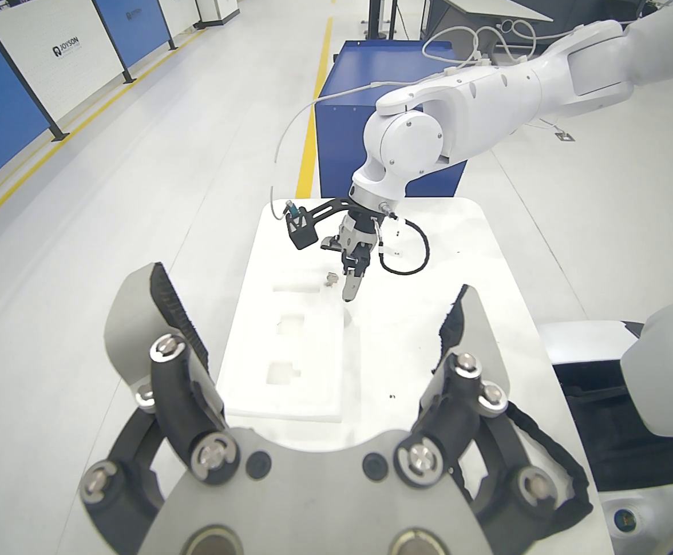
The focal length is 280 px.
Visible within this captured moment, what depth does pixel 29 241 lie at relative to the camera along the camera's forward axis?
5.081 feet

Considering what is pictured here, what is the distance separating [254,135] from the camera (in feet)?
7.274

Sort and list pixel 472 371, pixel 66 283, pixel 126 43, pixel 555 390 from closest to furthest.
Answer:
pixel 472 371 < pixel 555 390 < pixel 66 283 < pixel 126 43

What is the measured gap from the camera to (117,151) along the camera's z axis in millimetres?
2152

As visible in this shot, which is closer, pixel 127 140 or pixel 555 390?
pixel 555 390

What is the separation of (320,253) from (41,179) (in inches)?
111.22

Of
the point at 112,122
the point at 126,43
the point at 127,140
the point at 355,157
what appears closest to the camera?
the point at 355,157

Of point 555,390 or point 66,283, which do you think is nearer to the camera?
point 555,390

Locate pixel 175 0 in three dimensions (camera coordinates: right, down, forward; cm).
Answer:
(-254.4, -442.4, 380.9)

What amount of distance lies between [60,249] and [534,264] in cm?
270.4

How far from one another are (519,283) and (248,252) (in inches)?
54.53

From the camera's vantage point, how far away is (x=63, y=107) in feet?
7.870

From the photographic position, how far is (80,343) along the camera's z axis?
45.49 inches

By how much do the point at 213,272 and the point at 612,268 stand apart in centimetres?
206.5

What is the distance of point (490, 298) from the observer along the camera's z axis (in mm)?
580

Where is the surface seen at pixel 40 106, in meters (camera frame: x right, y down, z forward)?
(-2.787, -1.625, 2.160)

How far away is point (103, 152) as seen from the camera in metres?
2.157

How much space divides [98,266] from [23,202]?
1215 mm

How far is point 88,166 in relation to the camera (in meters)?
2.035

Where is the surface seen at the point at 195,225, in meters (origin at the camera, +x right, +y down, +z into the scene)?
(-0.855, -0.318, 1.598)

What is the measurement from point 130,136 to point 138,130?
10.2cm

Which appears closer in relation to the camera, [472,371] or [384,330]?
[472,371]

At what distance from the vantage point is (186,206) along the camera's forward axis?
5.593 ft
